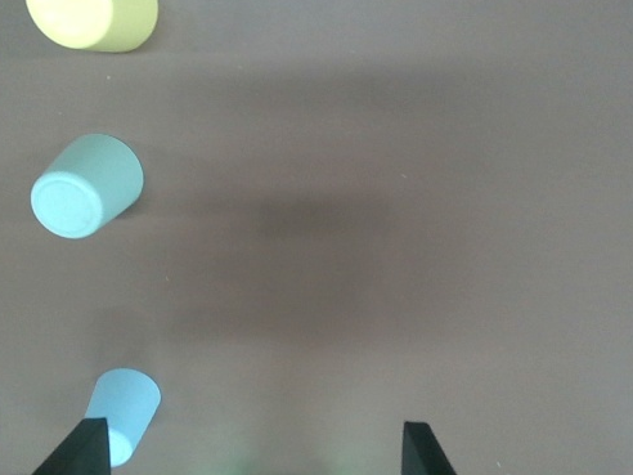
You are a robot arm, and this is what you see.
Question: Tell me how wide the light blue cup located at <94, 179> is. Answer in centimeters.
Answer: about 6.4 centimeters

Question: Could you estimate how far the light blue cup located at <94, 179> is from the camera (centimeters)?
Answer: about 39.1 centimeters

